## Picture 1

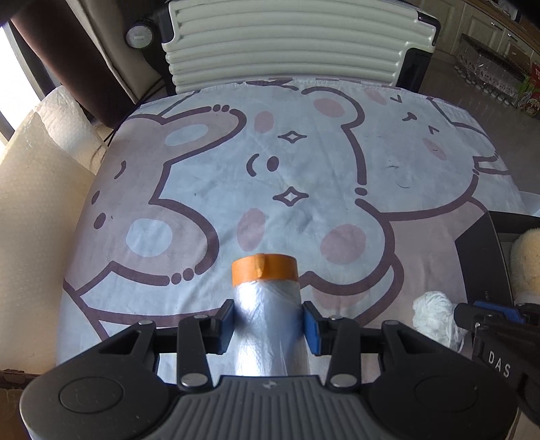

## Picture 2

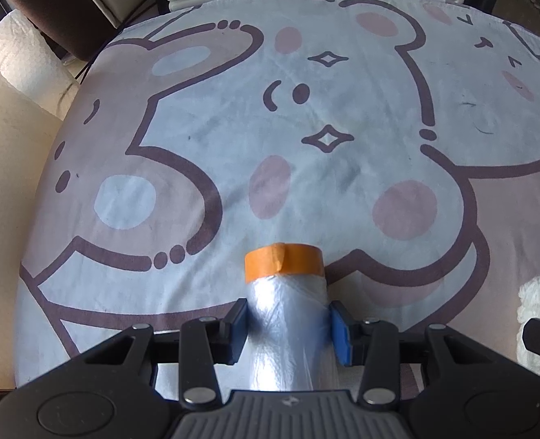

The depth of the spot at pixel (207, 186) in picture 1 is two hundred ninety-two millimetres.
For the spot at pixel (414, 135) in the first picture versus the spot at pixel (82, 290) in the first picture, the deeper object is the spot at pixel (414, 135) in the first picture.
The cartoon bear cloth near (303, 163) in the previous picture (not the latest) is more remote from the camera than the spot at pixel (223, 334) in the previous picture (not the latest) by one hundred ninety-nine millimetres.
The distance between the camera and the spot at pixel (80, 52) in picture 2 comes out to three hundred forty-nine millimetres.
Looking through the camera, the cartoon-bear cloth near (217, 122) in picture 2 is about two hundred thirty-nine millimetres away.
